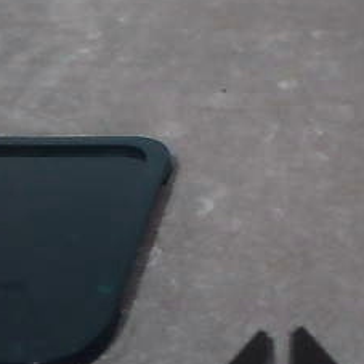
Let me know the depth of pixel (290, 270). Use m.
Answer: Close to 0.311m.
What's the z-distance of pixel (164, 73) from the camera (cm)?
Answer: It's 49.0cm away.
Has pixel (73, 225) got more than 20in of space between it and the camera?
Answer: No
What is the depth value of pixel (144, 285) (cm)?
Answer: 31.3cm or so.
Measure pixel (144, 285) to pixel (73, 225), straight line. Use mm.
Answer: It comes to 55mm.
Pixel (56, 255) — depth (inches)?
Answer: I'd say 13.0in.
